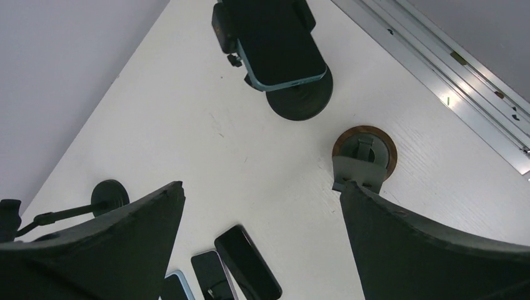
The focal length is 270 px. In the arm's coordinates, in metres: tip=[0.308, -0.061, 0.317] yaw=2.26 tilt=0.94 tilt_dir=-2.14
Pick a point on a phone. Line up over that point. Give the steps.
Phone: pixel (250, 272)
Going straight down, the gripper lands at: (336, 157)
Offset right in the picture: about -0.149 m
Offset up in the picture: about -0.211 m
Picture right, in the arm's axes = (cos(yaw), sin(yaw)) = (cos(2.26), sin(2.26)) = (-0.636, 0.772)
Picture up, in the arm's axes = (-sin(yaw), cos(yaw)) = (-0.772, -0.636)
Move = offset right * picture right + offset up * picture up = -0.149 * (-0.636, 0.772) + (-0.211) * (-0.772, -0.636) = (0.258, 0.019) m
Target = tip + move = (0.308, -0.061) + (0.258, 0.019) = (0.566, -0.042) m
Distance to move = sqrt(0.258^2 + 0.019^2) = 0.259 m
Lined up before the move (within 0.02 m)? 0.259 >= 0.02, so no
